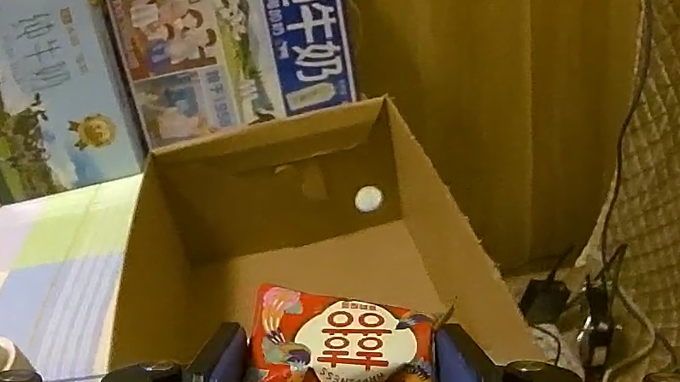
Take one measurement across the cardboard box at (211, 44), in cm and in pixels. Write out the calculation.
True size: about 26.9 cm
Edges: (124, 65), (345, 14)
Size in pixels = sqrt((345 - 124)^2 + (65 - 14)^2) = 227 px
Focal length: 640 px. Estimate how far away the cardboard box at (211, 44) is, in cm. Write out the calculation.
Depth = focal length * true size / size in pixels = 640 * 26.9 / 227 = 75.8 cm
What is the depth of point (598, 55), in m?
0.920
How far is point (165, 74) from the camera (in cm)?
73.9
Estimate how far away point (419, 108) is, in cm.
90.7
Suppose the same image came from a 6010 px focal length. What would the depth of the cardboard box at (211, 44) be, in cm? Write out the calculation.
Depth = focal length * true size / size in pixels = 6010 * 26.9 / 227 = 712.2 cm
